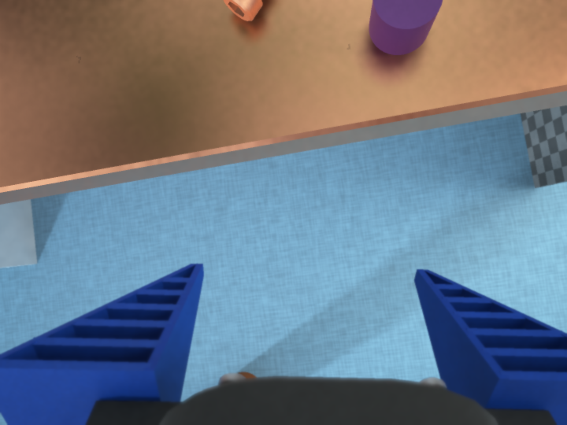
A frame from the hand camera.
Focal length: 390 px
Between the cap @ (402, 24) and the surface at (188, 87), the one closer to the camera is the cap @ (402, 24).
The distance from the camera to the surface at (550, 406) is 79 mm.
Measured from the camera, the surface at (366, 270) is 880 mm away.
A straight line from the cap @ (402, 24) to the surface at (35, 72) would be 166 mm long.
